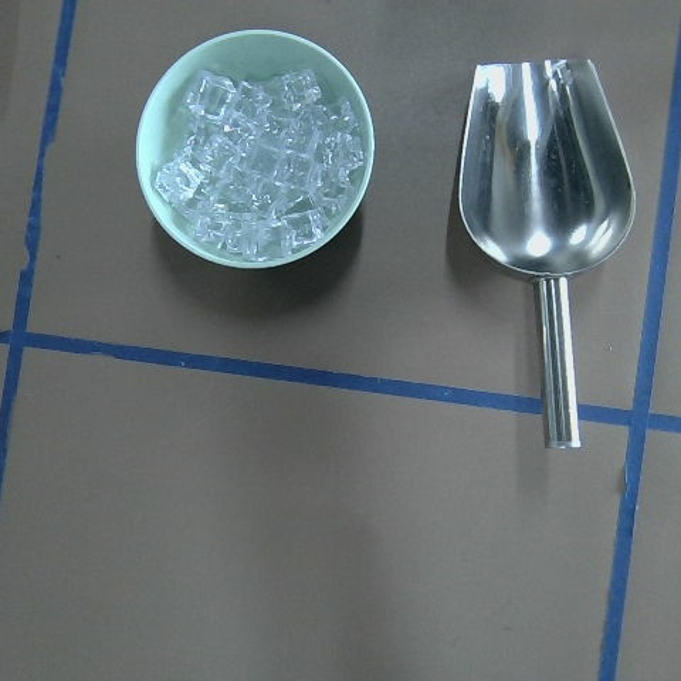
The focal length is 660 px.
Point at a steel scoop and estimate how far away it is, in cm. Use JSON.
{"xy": [546, 187], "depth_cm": 38.7}
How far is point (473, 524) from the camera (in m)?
0.407
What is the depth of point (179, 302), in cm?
42.6
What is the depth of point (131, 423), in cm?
42.6
